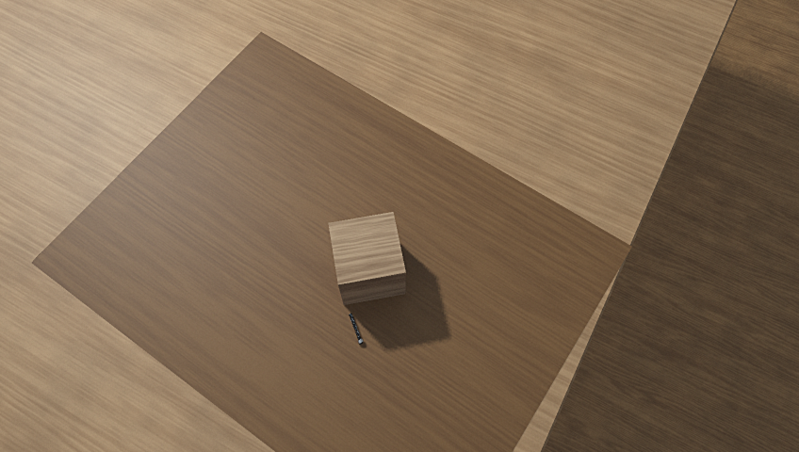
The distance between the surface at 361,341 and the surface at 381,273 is 6 cm.
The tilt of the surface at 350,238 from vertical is 90°.
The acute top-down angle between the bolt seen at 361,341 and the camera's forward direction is 22°.
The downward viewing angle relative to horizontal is 66°.
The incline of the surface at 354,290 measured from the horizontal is 90°.
